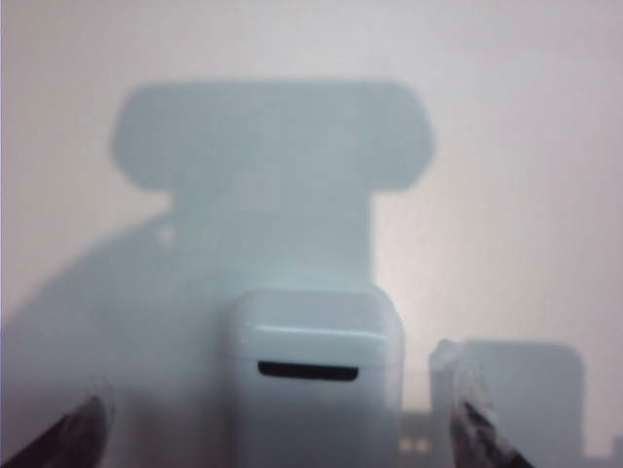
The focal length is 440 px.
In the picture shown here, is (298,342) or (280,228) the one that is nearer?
(298,342)

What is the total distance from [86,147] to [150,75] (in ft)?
0.086

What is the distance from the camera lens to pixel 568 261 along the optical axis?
0.114m

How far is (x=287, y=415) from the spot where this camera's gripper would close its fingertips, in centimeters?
0.5

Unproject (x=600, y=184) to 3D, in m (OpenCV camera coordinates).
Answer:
(0.072, -0.012, 0.112)

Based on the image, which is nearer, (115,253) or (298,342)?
(298,342)

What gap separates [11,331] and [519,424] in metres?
0.141

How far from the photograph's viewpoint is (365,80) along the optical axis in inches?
4.54

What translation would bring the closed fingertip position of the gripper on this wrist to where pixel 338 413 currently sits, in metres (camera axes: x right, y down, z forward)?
(0.014, 0.003, 0.002)

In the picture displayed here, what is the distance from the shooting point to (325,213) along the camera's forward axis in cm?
11.7

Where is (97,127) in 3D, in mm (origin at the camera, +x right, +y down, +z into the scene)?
(-59, -28, 121)

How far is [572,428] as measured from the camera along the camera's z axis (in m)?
0.116

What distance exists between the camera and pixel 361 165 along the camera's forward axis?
116 millimetres

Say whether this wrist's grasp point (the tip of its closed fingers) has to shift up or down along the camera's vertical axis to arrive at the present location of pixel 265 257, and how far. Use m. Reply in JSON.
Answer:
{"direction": "up", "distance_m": 0.030}

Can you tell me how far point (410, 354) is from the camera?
0.118 meters

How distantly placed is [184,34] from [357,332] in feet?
0.292

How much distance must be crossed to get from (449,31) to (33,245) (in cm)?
12.5

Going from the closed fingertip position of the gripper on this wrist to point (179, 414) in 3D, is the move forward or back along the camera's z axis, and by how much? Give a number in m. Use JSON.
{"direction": "forward", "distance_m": 0.027}

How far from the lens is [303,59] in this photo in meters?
0.116

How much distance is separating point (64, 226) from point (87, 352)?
0.116 ft

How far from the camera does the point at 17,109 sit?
0.122 meters

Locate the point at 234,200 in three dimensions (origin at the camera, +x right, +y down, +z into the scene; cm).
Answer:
(-2.2, -0.9, 11.9)

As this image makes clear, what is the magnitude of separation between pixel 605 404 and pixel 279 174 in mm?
104

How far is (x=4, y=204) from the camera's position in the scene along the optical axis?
12.3 cm
